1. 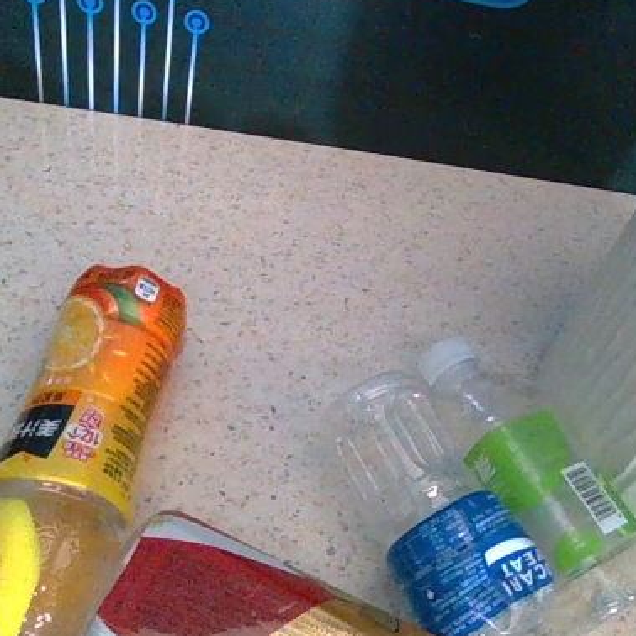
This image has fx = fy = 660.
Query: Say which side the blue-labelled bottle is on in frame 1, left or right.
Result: Right.
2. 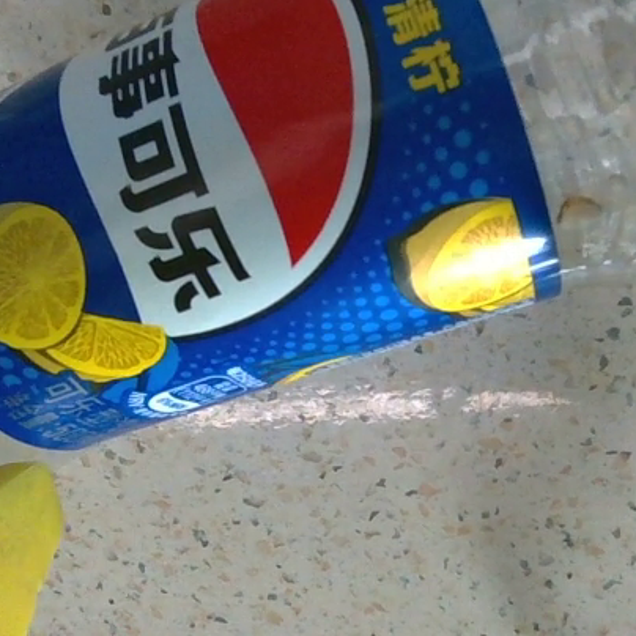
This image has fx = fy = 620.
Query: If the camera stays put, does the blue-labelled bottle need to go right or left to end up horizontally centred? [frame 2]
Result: Left.
